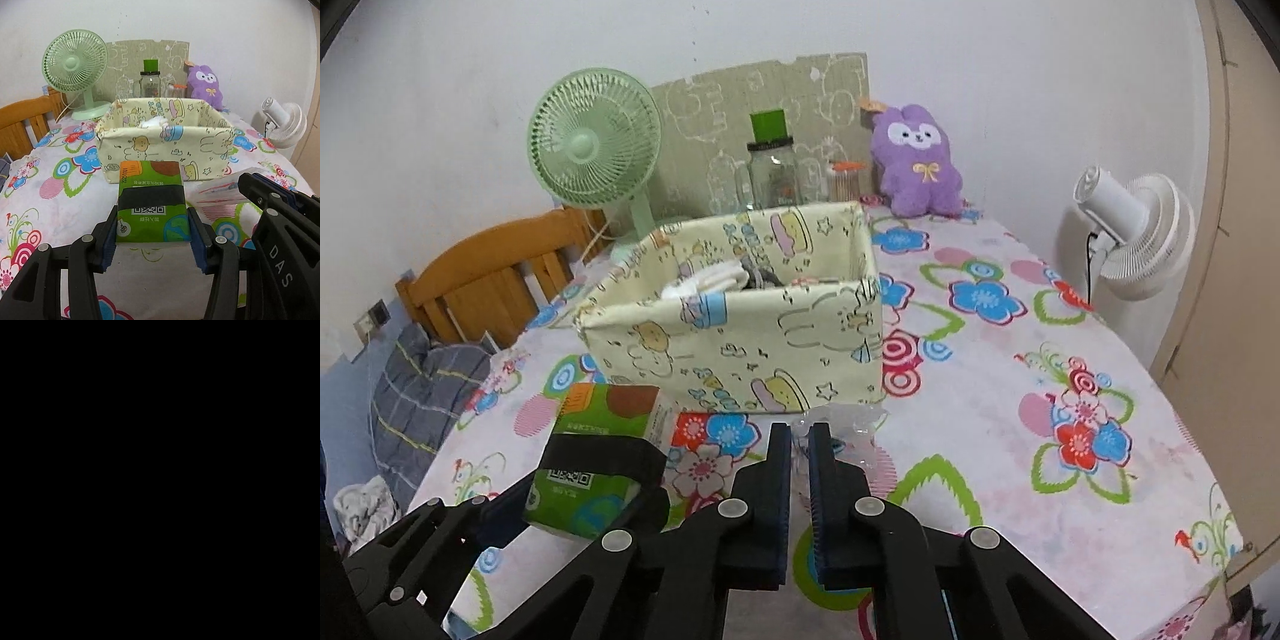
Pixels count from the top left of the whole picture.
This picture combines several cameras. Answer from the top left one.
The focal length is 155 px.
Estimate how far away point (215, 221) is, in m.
0.192
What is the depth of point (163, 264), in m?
0.151
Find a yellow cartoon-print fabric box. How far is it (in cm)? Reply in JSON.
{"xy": [166, 147], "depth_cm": 20.2}
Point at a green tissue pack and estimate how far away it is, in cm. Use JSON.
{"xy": [151, 204], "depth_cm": 10.7}
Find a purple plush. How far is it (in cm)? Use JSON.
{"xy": [206, 84], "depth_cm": 51.2}
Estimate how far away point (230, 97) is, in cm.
66.3
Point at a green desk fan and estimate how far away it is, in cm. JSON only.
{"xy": [76, 69], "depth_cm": 33.8}
